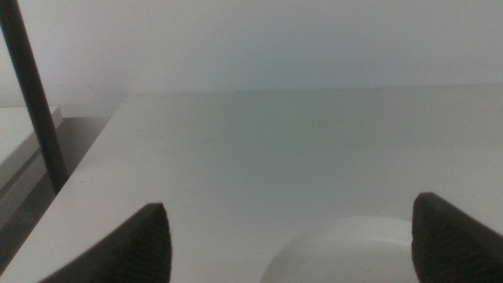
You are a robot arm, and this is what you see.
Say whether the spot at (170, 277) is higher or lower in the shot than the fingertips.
lower
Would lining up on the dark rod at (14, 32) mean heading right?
no
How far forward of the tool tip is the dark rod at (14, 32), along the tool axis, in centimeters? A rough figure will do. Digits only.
30
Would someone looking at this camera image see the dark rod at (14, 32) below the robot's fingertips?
no
